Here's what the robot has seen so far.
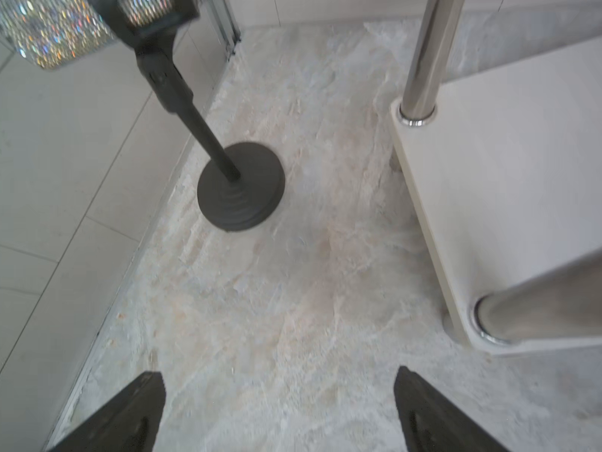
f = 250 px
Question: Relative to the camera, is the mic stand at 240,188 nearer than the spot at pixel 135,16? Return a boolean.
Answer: false

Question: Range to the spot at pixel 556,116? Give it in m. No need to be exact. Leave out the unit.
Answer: 0.20

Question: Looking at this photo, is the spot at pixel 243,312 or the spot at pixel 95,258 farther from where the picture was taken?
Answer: spot at pixel 95,258

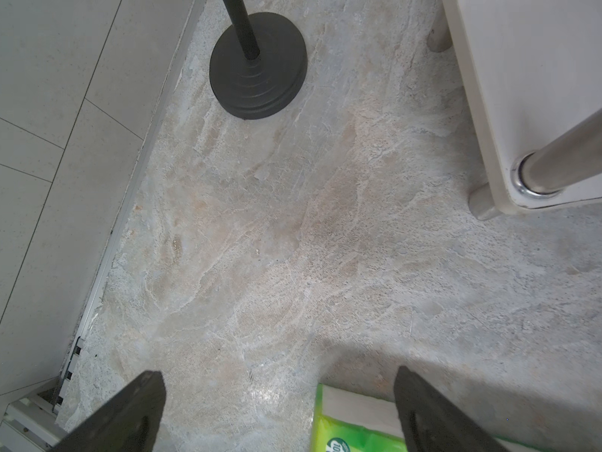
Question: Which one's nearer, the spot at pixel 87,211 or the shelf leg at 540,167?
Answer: shelf leg at 540,167

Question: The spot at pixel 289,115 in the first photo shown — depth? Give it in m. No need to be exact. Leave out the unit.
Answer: 0.34

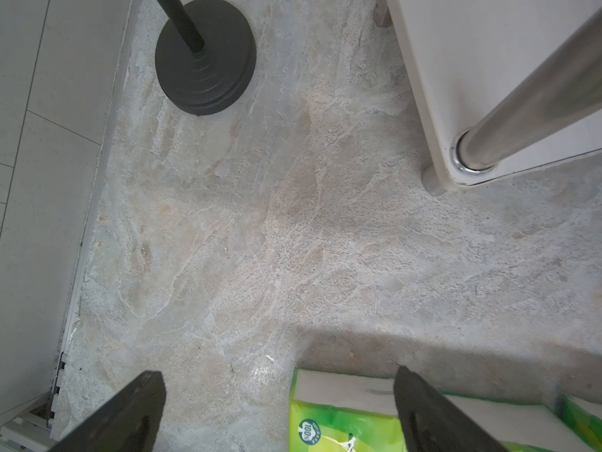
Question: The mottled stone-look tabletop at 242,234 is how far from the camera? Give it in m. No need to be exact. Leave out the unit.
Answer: 0.26

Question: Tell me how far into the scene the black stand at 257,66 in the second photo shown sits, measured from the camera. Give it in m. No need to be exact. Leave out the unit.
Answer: 0.27

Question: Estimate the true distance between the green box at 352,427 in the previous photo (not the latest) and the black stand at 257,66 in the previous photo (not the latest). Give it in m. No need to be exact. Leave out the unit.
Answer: 0.31

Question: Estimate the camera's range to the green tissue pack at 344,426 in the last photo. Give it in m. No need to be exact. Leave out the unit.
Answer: 0.17

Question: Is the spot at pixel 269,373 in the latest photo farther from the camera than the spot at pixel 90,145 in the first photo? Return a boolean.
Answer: false

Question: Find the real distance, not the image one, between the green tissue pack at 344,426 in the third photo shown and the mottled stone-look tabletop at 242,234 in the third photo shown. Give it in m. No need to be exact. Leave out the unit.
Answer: 0.17

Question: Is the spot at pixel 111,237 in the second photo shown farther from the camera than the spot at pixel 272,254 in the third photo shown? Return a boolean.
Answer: true

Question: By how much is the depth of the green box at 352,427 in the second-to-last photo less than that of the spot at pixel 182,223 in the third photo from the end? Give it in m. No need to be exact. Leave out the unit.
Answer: 0.14

